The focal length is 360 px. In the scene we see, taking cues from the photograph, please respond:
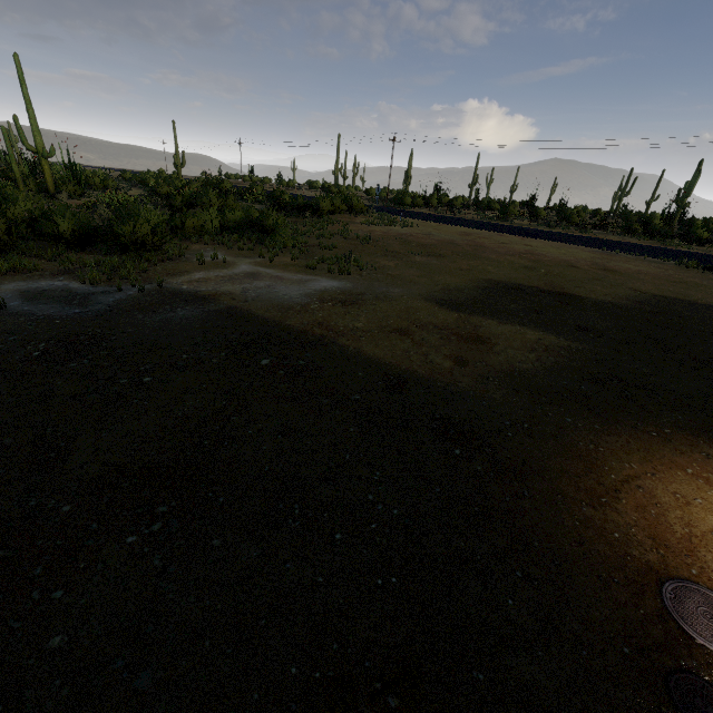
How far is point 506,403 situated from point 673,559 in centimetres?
291

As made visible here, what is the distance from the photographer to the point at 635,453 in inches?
201

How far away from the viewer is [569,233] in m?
32.8

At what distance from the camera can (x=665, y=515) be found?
4.09 metres

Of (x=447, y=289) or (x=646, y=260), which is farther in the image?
(x=646, y=260)

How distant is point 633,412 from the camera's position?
622 centimetres

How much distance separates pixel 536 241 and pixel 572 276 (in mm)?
10814

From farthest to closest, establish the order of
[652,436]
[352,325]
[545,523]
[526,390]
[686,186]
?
1. [686,186]
2. [352,325]
3. [526,390]
4. [652,436]
5. [545,523]

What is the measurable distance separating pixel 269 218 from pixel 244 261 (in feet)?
20.2

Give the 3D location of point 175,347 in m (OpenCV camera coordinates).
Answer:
(-3.73, -0.20, 7.35)

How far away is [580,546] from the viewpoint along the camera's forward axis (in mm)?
3662

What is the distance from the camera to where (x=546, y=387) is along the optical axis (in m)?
6.89

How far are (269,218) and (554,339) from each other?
54.7 feet

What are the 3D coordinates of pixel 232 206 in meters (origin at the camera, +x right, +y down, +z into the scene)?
(-9.88, -11.91, 28.34)

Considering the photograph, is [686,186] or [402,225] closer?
[402,225]

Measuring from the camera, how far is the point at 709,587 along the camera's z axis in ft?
10.9

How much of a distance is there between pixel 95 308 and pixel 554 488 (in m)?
10.7

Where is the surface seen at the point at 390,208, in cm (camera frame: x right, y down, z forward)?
(413, -1792, 4328)

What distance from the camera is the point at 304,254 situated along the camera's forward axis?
57.1ft

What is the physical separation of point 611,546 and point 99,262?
15.8 meters

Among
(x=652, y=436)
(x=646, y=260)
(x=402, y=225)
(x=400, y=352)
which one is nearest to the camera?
(x=652, y=436)

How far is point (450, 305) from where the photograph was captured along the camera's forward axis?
1112cm

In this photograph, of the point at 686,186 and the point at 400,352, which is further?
the point at 686,186
